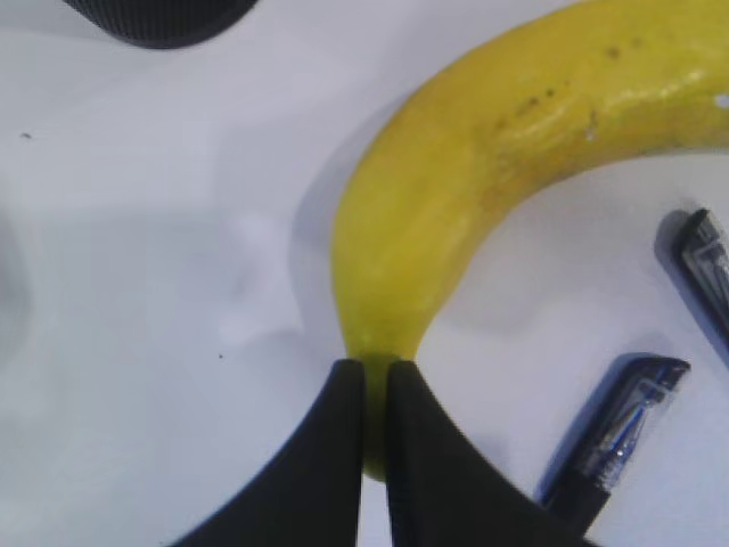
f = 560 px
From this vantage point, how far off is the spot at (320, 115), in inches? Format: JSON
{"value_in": 6.8}

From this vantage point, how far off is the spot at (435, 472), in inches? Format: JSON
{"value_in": 3.0}

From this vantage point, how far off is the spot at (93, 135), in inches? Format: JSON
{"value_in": 7.3}

